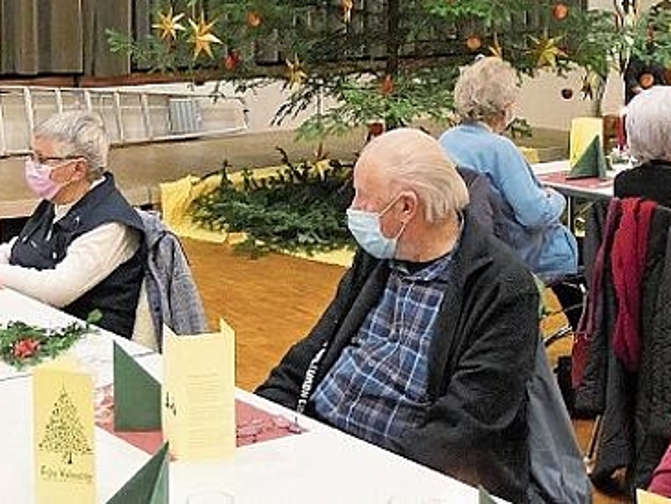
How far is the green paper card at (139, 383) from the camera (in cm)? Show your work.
Opposite edges: (119, 344), (119, 431)
Real size: about 14.7 cm
Size in the image = 431 - 344 = 87 px
Focal length: about 1540 px
Distance from the camera = focal length * real size / size in the image = 1540 * 14.7 / 87 = 260.2 cm
